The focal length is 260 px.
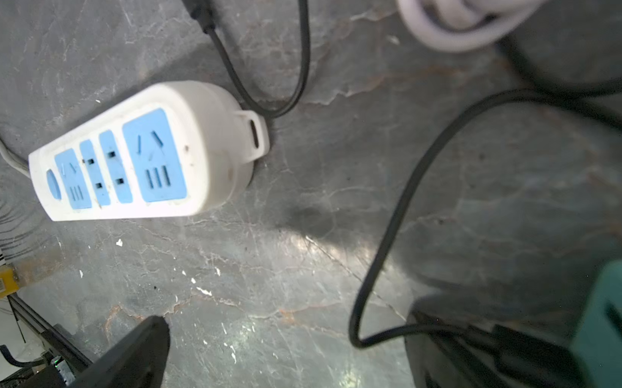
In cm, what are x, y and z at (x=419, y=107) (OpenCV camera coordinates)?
(3.3, -2.5, 8.2)

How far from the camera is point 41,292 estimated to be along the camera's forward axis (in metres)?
0.356

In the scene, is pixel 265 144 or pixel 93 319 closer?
pixel 265 144

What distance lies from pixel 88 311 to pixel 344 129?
1.174ft

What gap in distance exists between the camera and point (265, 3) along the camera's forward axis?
0.093 metres

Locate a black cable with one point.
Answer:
(391, 231)

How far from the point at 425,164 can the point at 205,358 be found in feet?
0.618

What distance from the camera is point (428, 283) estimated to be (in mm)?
96

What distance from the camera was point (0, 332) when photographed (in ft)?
1.563

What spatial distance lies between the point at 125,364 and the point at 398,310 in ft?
0.305

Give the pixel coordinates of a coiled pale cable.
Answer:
(482, 3)

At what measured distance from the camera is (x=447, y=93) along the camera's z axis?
78mm

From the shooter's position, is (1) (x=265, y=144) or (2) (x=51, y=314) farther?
(2) (x=51, y=314)

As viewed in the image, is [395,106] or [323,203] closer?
[395,106]

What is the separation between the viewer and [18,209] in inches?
12.13

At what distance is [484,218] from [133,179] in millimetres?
139

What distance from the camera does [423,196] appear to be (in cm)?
8.9

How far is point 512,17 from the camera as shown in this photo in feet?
0.216

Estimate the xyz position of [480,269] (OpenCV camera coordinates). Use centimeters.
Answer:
(5.3, 2.2, 8.8)
